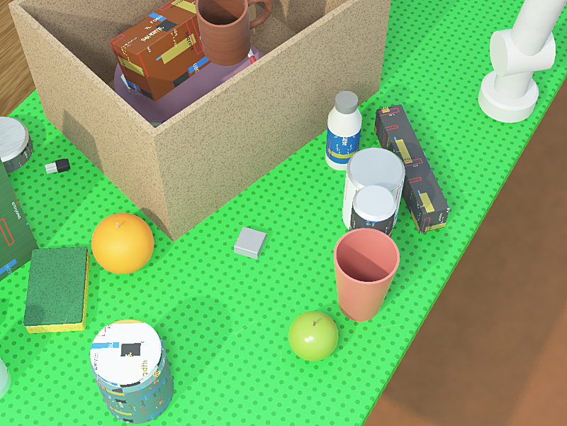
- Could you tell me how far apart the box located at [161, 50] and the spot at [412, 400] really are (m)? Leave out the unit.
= 1.033
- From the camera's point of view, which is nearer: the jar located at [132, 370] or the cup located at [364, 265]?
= jar
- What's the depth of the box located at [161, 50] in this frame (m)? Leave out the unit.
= 1.138
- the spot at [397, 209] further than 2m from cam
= No
